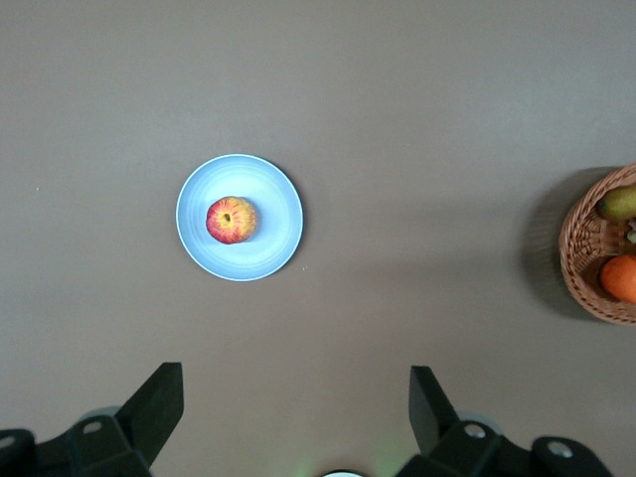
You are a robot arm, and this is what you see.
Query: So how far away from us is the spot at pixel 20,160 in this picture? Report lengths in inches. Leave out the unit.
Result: 24
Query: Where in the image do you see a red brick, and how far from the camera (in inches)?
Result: Not found
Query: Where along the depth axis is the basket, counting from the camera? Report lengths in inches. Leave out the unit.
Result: 24
